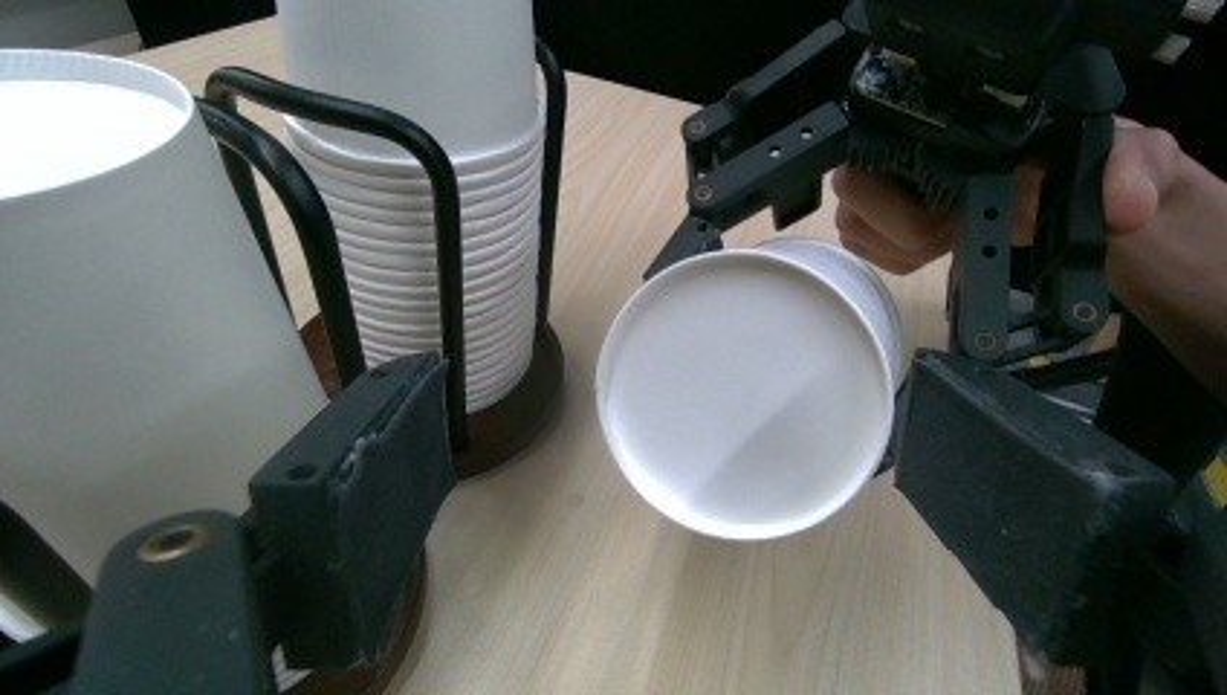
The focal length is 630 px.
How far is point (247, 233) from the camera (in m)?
0.114
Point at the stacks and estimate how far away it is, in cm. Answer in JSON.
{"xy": [389, 230], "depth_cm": 17.2}
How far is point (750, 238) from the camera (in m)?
0.366
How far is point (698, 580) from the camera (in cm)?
20.5
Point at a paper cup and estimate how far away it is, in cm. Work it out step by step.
Position in the image: (745, 395)
Endpoints: (726, 249), (780, 536)
Size in pixels = sqrt((780 - 726)^2 + (536 - 249)^2) = 292 px
Actual size ≈ 5.3 cm
Depth = focal length * actual size / size in pixels = 630 * 5.3 / 292 = 11.4 cm
